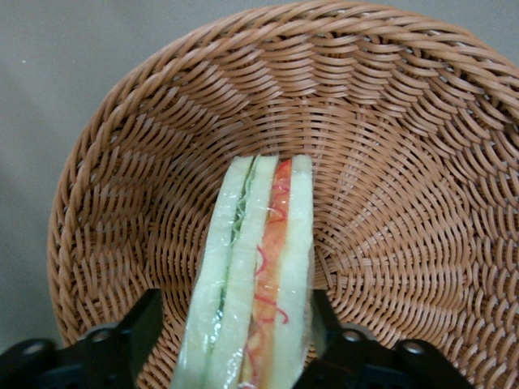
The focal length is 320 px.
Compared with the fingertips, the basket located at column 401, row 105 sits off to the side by 91 mm right.
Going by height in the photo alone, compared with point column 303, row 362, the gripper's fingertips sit higher.
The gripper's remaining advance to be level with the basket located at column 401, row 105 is 30 mm.
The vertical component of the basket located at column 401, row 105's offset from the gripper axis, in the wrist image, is 101 mm up.
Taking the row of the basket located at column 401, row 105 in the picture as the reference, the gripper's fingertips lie below it.
